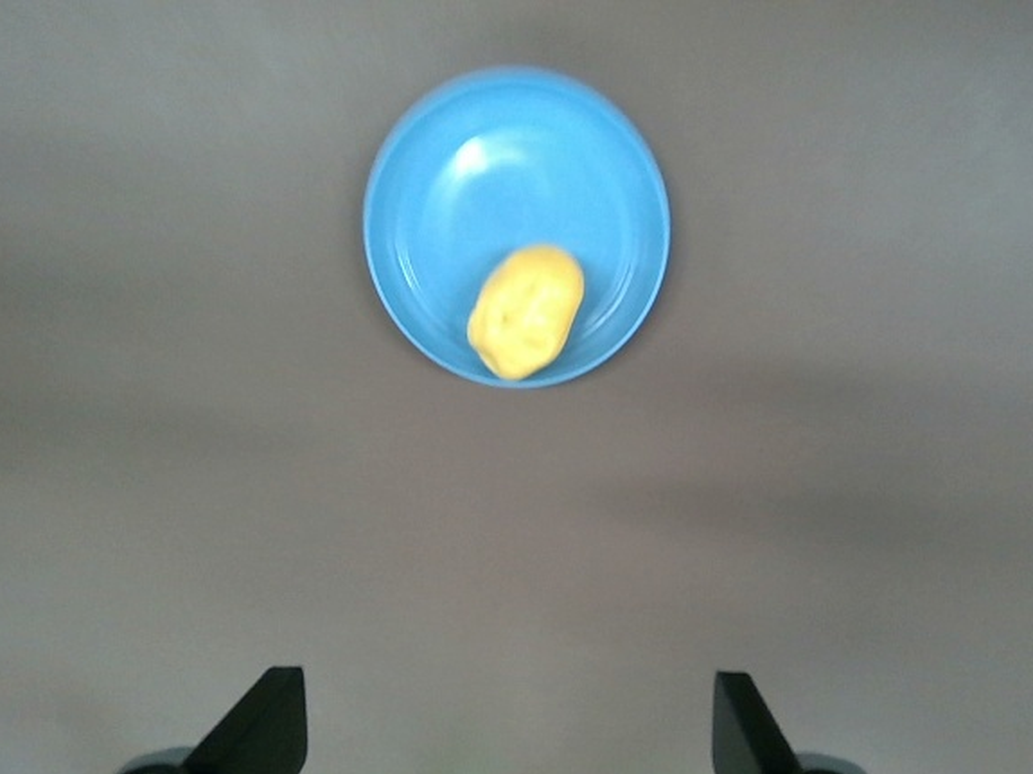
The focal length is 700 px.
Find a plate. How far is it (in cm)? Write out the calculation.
Pixel: (511, 160)
Edges: (363, 228), (669, 228)
Size in the image = 669 - 363 = 306 px
Physical size ~ 19.9 cm
Distance from the camera = focal length * physical size / size in the image = 700 * 19.9 / 306 = 45.5 cm
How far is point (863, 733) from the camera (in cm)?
61.5
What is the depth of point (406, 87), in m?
0.448
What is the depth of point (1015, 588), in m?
0.565
